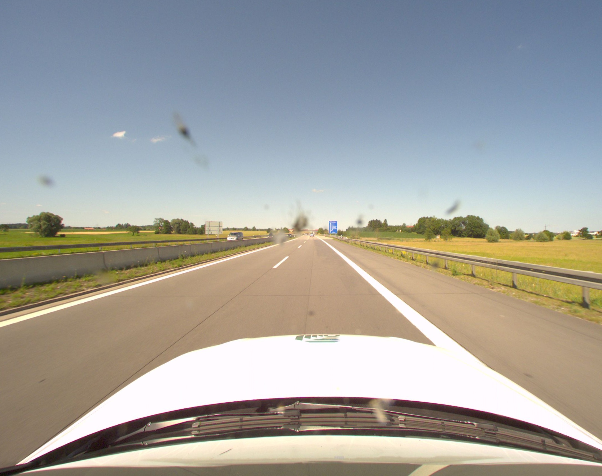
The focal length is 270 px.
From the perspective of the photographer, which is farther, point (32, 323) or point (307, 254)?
point (307, 254)

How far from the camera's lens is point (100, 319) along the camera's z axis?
17.2 feet

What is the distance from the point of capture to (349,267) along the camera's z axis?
1184cm

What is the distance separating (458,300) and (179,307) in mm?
6051

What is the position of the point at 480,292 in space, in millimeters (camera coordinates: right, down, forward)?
(4406, 1329, 6473)

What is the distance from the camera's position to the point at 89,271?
9750mm

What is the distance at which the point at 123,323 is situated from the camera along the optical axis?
488 centimetres

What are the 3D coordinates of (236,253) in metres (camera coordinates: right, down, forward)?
(-5.17, 1.26, 22.19)

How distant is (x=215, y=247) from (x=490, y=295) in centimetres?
1900

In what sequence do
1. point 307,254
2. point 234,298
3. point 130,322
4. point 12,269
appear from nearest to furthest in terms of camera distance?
1. point 130,322
2. point 234,298
3. point 12,269
4. point 307,254

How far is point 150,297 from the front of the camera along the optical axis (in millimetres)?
7029

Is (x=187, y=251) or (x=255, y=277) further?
(x=187, y=251)

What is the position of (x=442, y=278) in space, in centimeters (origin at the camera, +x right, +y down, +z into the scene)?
(463, 130, 870)

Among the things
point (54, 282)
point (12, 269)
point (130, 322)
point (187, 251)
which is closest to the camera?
point (130, 322)

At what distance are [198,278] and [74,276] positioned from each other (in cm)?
364

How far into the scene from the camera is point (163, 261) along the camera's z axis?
13.9 metres

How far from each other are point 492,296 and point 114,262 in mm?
12677

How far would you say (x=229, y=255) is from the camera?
2073cm

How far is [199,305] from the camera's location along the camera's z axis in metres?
6.03

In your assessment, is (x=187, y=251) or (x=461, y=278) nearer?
(x=461, y=278)

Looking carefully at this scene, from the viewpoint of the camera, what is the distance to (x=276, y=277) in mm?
9682

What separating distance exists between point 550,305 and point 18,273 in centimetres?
1281

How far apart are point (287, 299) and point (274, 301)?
1.26ft
